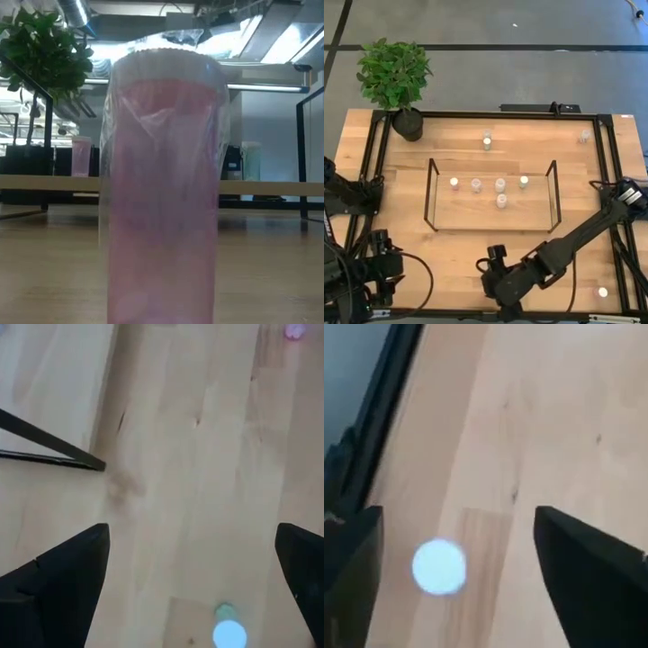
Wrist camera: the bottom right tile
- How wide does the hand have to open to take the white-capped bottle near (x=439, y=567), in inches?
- 1.1 inches.
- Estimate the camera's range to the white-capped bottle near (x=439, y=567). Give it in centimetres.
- 18.5 centimetres.
